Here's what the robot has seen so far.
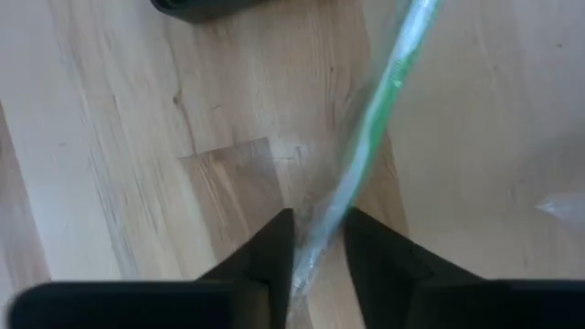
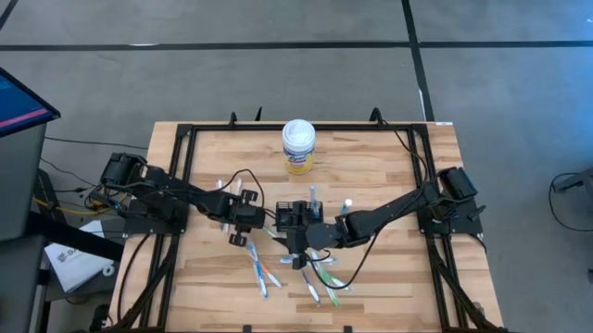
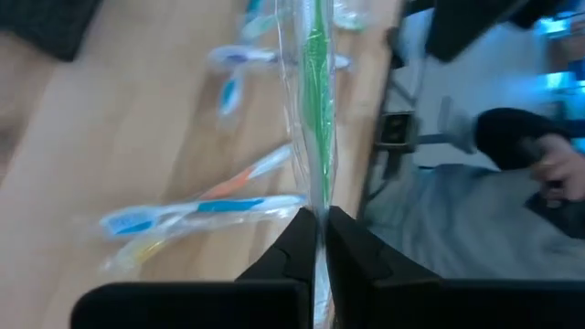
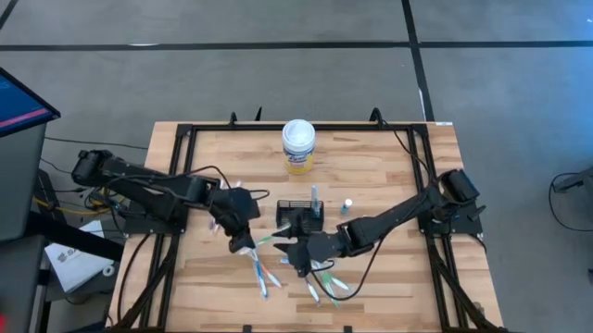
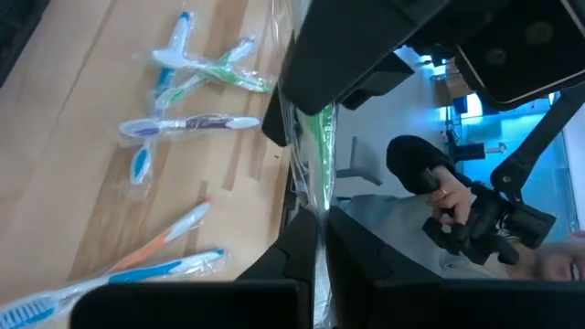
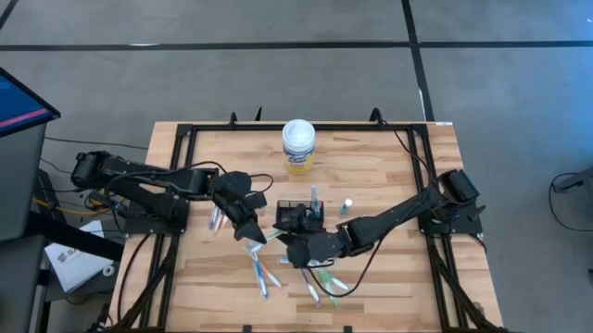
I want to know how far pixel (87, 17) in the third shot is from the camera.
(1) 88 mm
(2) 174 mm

(2)

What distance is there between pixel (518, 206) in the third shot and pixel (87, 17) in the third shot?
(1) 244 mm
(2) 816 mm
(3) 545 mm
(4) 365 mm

(2)

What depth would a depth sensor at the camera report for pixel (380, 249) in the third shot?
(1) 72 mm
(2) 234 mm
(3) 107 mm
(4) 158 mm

(1)

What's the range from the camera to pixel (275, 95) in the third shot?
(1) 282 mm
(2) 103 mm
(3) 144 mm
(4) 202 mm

(1)

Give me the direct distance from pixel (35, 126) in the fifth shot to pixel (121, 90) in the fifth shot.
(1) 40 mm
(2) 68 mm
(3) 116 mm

(2)

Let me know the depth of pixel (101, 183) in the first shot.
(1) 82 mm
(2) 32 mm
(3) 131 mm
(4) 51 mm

(3)

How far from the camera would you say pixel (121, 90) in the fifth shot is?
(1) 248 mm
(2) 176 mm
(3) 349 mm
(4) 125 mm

(1)

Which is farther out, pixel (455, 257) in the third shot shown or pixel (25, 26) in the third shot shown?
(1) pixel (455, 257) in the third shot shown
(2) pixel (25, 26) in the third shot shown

(1)

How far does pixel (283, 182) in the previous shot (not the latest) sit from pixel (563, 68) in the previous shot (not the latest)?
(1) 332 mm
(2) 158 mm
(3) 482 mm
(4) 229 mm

(1)

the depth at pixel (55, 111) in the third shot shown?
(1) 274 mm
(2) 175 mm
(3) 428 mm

(2)

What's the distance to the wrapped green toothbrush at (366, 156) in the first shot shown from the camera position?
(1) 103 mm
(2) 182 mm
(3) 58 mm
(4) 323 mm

(1)

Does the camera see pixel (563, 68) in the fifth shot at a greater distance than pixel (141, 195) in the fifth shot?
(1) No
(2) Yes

(1)

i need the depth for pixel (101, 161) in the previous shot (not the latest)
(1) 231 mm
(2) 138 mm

(1)

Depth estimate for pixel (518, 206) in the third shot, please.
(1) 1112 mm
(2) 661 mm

(2)

